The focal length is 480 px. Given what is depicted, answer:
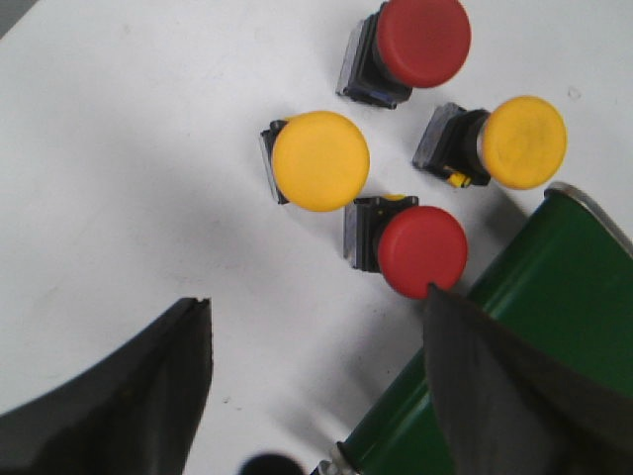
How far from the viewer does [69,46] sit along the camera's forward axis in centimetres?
23.1

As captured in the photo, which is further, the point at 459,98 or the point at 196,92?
the point at 459,98

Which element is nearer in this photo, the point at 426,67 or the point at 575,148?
the point at 426,67

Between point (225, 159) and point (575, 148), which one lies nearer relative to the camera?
point (225, 159)

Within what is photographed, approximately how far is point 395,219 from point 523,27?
0.159 meters

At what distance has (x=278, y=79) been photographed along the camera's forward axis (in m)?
0.253

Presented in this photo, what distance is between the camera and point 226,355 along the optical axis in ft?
0.859

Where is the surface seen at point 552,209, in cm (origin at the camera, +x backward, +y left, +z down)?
(-22.2, -10.7, -0.3)

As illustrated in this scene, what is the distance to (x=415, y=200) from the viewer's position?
0.233 metres

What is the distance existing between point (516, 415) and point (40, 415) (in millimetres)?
71

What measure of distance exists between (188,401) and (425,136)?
0.205m

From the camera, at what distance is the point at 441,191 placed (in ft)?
0.909

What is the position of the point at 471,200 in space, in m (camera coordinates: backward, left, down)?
(-0.281, -0.089, -0.009)

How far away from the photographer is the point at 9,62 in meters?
0.227

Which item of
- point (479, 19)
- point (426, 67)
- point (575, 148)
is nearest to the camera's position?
point (426, 67)

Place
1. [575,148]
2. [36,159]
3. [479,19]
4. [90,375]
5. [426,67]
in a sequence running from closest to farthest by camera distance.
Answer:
[90,375], [426,67], [36,159], [479,19], [575,148]

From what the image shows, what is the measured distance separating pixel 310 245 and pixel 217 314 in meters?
0.061

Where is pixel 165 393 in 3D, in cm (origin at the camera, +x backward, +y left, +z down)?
(-8.9, 2.8, 3.2)

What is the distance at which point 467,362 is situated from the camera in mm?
98

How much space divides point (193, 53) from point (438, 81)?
12.4cm

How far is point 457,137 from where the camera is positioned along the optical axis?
237mm

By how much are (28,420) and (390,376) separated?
241mm

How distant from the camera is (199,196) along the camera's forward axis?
0.821 ft
